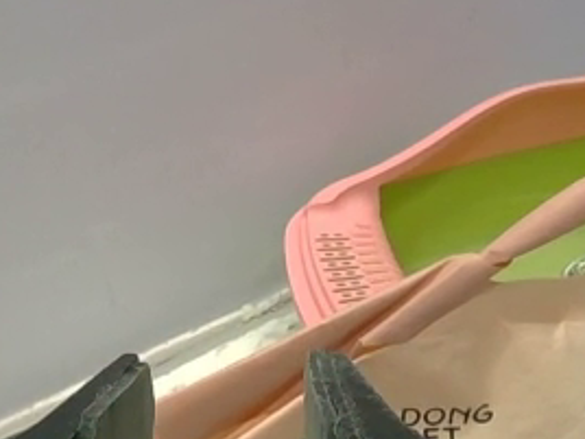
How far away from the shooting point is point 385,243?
0.628 meters

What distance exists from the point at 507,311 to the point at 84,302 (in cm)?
44.5

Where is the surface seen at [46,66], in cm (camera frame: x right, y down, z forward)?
(-16.5, -10.2, 57.4)

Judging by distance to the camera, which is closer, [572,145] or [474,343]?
[474,343]

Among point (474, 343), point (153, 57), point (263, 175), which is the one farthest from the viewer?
point (263, 175)

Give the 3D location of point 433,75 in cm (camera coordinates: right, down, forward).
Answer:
(12.2, -12.5, 75.7)

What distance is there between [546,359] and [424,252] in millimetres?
445

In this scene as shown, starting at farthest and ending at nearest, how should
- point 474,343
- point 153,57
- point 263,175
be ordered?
1. point 263,175
2. point 153,57
3. point 474,343

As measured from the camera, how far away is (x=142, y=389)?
13.0 cm

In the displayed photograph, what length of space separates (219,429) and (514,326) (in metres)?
0.101

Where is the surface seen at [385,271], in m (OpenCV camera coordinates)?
(0.063, 0.036, 0.588)

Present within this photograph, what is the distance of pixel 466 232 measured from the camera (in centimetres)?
72.6

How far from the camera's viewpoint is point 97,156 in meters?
0.616

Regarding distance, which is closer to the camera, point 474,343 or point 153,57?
point 474,343

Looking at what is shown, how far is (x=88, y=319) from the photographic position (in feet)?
2.167

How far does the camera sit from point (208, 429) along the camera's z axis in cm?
24.3

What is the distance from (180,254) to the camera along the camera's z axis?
0.684 meters

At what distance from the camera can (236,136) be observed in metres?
0.672

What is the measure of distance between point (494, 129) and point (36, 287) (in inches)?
14.71

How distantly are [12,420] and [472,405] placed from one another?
0.477 meters

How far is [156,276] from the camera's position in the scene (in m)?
0.680

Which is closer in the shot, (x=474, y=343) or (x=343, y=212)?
(x=474, y=343)

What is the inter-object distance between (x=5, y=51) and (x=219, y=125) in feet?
0.564
